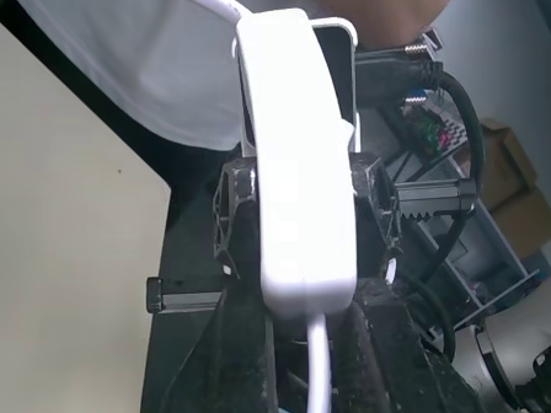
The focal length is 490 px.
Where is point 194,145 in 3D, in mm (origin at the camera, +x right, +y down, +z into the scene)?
(-108, -80, 652)

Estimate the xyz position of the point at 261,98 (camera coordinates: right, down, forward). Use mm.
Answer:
(-2, -18, 82)

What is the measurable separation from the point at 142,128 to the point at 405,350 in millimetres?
620

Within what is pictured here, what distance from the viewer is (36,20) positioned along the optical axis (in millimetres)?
580

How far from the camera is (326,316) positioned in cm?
7.6

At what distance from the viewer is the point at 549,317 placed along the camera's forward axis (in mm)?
301

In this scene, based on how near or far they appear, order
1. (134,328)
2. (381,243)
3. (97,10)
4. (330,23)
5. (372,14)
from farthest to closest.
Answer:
(97,10) → (372,14) → (134,328) → (330,23) → (381,243)

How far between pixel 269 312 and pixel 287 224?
0.046 feet

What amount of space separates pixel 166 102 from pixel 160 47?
6.9 centimetres

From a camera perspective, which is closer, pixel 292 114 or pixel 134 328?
pixel 292 114

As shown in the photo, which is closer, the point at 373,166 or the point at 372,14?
the point at 373,166

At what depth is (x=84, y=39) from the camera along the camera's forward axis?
590 mm

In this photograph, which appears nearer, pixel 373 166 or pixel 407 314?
pixel 407 314

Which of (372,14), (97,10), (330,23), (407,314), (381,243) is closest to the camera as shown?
(407,314)

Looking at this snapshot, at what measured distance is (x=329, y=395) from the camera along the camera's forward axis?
0.072 m

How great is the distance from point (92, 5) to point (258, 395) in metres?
0.607

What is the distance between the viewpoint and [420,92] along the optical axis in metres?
0.168

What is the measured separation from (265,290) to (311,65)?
4.1 cm

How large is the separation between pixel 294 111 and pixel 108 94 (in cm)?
58.5

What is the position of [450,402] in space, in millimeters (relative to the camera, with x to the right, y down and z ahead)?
(23, 26, 63)

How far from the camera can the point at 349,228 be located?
7.5 centimetres

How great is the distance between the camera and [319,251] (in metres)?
0.073

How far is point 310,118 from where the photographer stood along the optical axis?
0.081 metres
